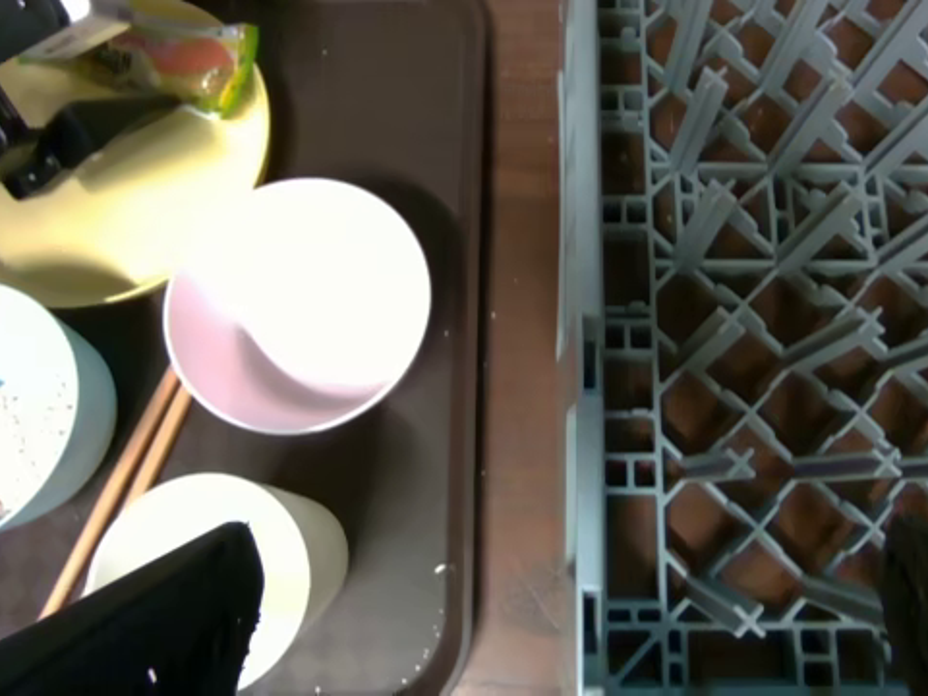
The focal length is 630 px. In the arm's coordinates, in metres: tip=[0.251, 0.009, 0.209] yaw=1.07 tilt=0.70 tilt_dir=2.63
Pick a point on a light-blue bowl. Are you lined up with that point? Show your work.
Light-blue bowl: at (10, 345)
Spot straight below the gripper: (553, 540)
Gap right in the picture: about -0.260 m
Gap up in the picture: about 0.086 m
Picture right, in the arm's axes = (cos(yaw), sin(yaw)) = (cos(1.07), sin(1.07)) = (0.480, 0.877)
Picture up, in the arm's axes = (-sin(yaw), cos(yaw)) = (-0.877, 0.480)
Move = gap right * picture right + gap up * picture up = -0.260 * (0.480, 0.877) + 0.086 * (-0.877, 0.480) = (-0.200, -0.187) m
Goal = tip + move = (0.251, 0.009) + (-0.200, -0.187) = (0.051, -0.178) m
Length of the move = sqrt((-0.200)^2 + (-0.187)^2) = 0.274 m
Lined up (within 0.02 m)? 0.274 >= 0.02, so no
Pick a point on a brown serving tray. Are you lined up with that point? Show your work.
Brown serving tray: at (372, 64)
Spot straight below the gripper: (553, 540)
Gap right in the picture: about -0.107 m
Gap up in the picture: about 0.260 m
Picture right, in the arm's axes = (cos(yaw), sin(yaw)) = (cos(1.07), sin(1.07)) = (0.480, 0.877)
Picture up, in the arm's axes = (-sin(yaw), cos(yaw)) = (-0.877, 0.480)
Move = gap right * picture right + gap up * picture up = -0.107 * (0.480, 0.877) + 0.260 * (-0.877, 0.480) = (-0.279, 0.031) m
Goal = tip + move = (0.251, 0.009) + (-0.279, 0.031) = (-0.028, 0.040) m
Length of the move = sqrt((-0.279)^2 + 0.031^2) = 0.281 m
Lined up (within 0.02 m)? 0.281 >= 0.02, so no
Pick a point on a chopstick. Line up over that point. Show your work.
Chopstick: at (134, 447)
Spot straight below the gripper: (553, 540)
Gap right in the picture: about -0.206 m
Gap up in the picture: about 0.040 m
Picture right, in the arm's axes = (cos(yaw), sin(yaw)) = (cos(1.07), sin(1.07)) = (0.480, 0.877)
Picture up, in the arm's axes = (-sin(yaw), cos(yaw)) = (-0.877, 0.480)
Move = gap right * picture right + gap up * picture up = -0.206 * (0.480, 0.877) + 0.040 * (-0.877, 0.480) = (-0.134, -0.161) m
Goal = tip + move = (0.251, 0.009) + (-0.134, -0.161) = (0.117, -0.152) m
Length of the move = sqrt((-0.134)^2 + (-0.161)^2) = 0.209 m
Lined up to begin with (within 0.02 m)? 0.209 >= 0.02, so no
